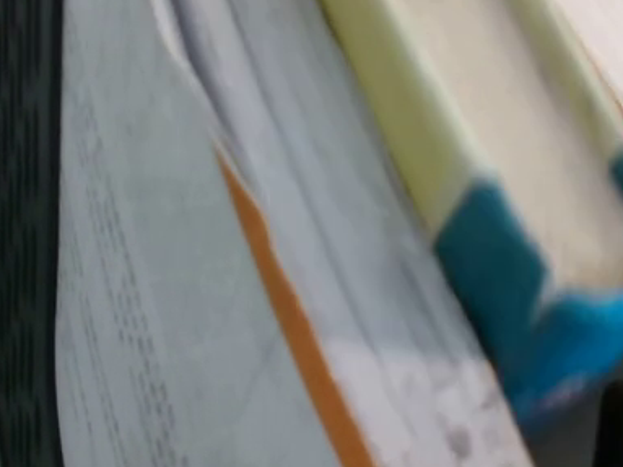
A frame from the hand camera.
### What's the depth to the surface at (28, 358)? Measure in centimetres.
29.4 cm.

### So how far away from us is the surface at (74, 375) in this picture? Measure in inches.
9.4 in.

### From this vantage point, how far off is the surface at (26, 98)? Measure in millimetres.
252 mm.

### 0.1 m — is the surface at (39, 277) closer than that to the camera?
No.

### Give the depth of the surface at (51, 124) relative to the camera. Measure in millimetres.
226 mm.

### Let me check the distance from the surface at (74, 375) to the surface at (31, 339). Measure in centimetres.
5.1 cm.

